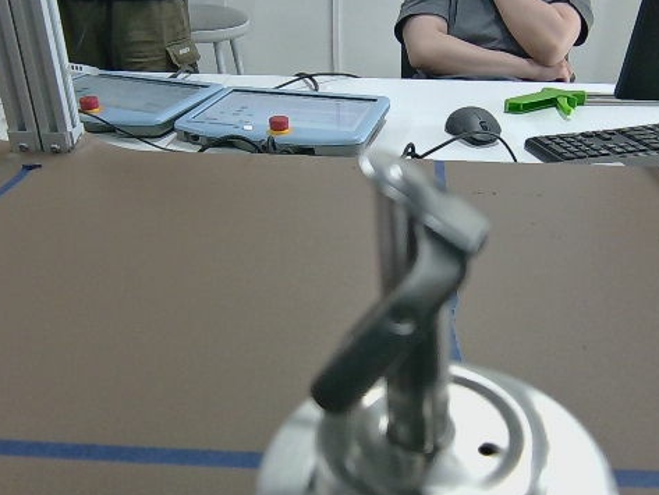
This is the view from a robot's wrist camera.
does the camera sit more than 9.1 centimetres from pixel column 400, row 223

Yes.

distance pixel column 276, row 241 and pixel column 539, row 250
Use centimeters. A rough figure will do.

21

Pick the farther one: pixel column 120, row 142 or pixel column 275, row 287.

pixel column 120, row 142

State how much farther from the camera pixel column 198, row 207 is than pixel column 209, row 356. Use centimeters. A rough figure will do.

18

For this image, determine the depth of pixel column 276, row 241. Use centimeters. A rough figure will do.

52

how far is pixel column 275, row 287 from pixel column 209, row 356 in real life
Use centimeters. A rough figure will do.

8

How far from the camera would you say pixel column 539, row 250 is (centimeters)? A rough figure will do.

50

